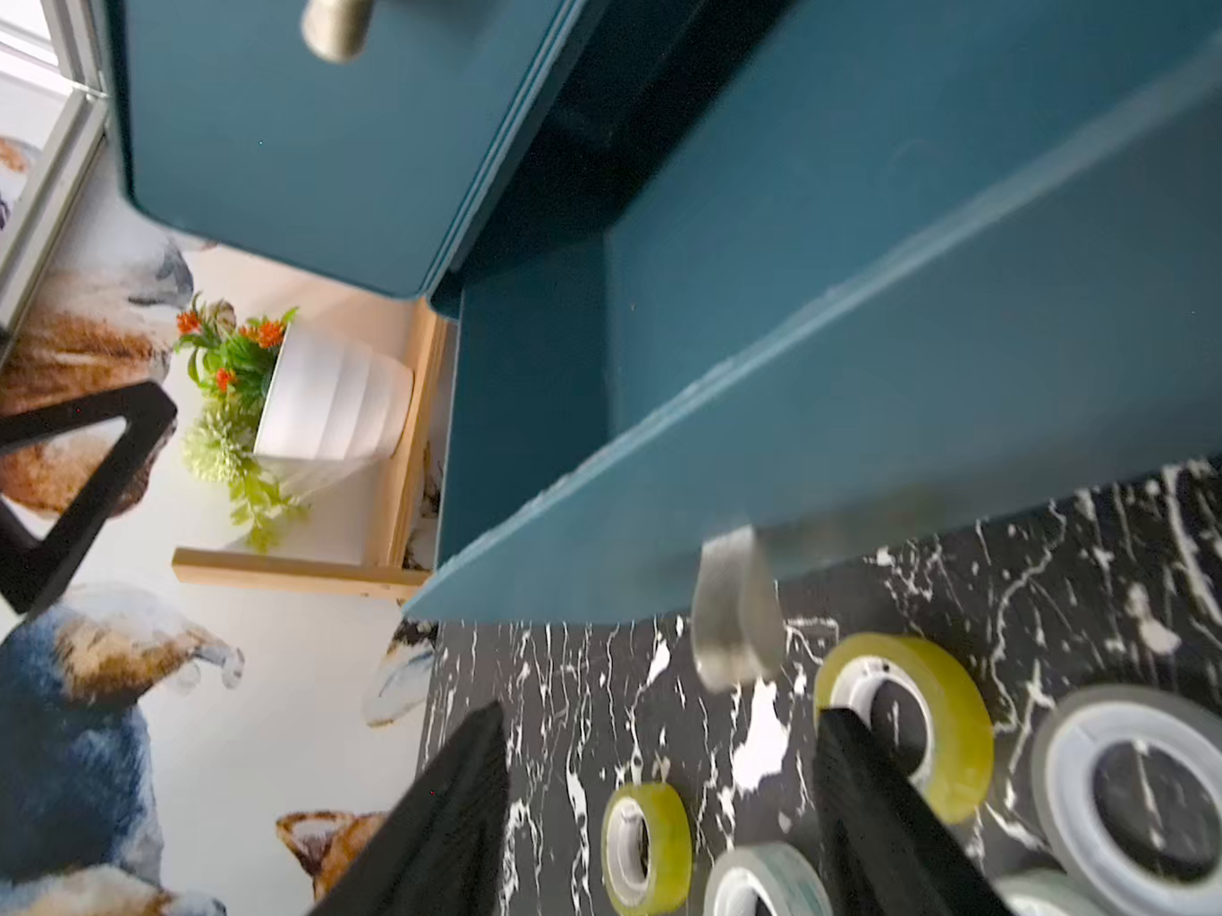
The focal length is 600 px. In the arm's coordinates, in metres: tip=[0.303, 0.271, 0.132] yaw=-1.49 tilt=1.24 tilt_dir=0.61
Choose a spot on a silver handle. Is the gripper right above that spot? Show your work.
Silver handle: pixel (736, 605)
Going straight down, the gripper lands at: (1035, 744)
Gap right in the picture ~ 0.014 m (as if seen from straight overhead; perspective puts the point's pixel left of the landing spot)
Gap up in the picture ~ 0.017 m
Picture right, in the arm's axes = (cos(yaw), sin(yaw)) = (cos(-1.49), sin(-1.49)) = (0.081, -0.997)
Picture up, in the arm's axes = (-sin(yaw), cos(yaw)) = (0.997, 0.081)
Move = gap right * picture right + gap up * picture up = 0.014 * (0.081, -0.997) + 0.017 * (0.997, 0.081) = (0.018, -0.013) m
New position = tip + move = (0.303, 0.271) + (0.018, -0.013) = (0.321, 0.258) m
Distance to move = sqrt(0.018**2 + (-0.013)**2) = 0.022 m
Lined up (within 0.02 m)? 0.022 >= 0.02, so no
